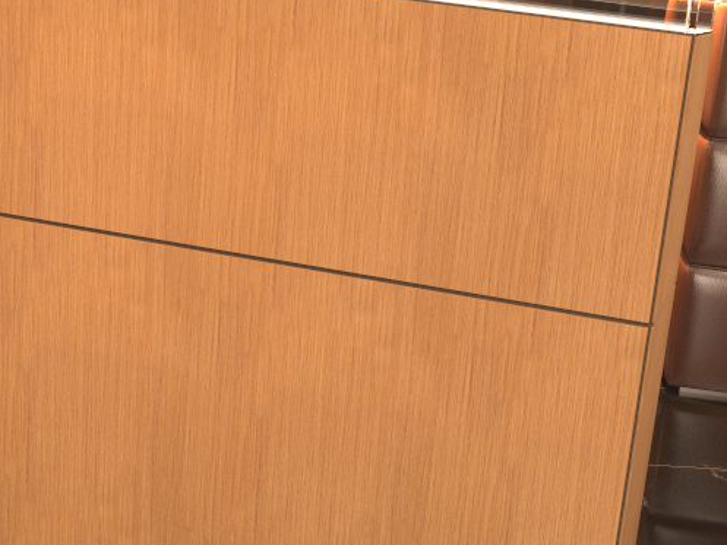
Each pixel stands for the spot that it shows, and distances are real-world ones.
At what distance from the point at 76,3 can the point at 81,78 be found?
0.14m

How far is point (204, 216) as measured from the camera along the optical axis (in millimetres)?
2525

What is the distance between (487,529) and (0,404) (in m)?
1.05

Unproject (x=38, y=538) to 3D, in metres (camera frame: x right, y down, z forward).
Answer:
(-0.67, 0.56, 2.79)

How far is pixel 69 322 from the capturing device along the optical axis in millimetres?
2665

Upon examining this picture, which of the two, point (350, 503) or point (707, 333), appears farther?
point (707, 333)

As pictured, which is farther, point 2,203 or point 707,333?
point 707,333

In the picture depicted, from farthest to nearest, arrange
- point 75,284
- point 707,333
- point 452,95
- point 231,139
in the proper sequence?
1. point 707,333
2. point 75,284
3. point 231,139
4. point 452,95

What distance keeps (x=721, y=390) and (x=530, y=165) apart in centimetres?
293

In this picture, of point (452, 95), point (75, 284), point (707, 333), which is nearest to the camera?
point (452, 95)

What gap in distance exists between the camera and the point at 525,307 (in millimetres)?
2348

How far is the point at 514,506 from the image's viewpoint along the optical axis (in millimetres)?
2430

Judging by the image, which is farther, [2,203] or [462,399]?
[2,203]

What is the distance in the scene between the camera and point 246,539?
2.63 meters

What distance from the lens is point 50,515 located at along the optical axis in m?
2.77

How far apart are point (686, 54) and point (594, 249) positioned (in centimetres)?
38

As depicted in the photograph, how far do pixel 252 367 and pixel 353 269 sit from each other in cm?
29

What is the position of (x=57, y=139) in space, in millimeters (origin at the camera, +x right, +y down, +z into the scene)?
(-586, -257, 2594)

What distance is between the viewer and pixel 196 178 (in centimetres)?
251

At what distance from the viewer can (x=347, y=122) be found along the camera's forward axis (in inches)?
94.2

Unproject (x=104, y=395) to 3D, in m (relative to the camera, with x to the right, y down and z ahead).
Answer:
(-0.52, 0.25, 2.67)

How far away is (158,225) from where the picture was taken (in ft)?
8.40

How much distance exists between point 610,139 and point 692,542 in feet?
5.87
